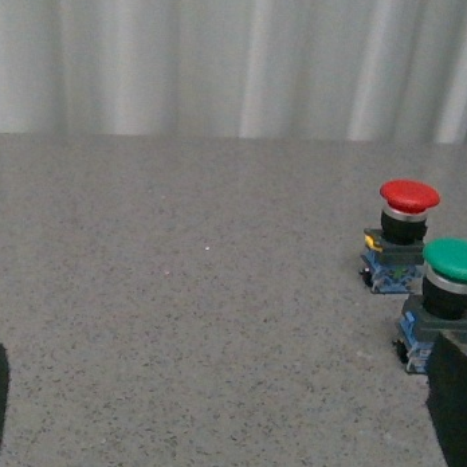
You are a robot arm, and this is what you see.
find the forward offset of the green-capped pushbutton at 458,263 from the fingertips along the gripper's pointing direction 15.9 centimetres
Looking at the image, is the green-capped pushbutton at 458,263 situated on the gripper's left or right? right
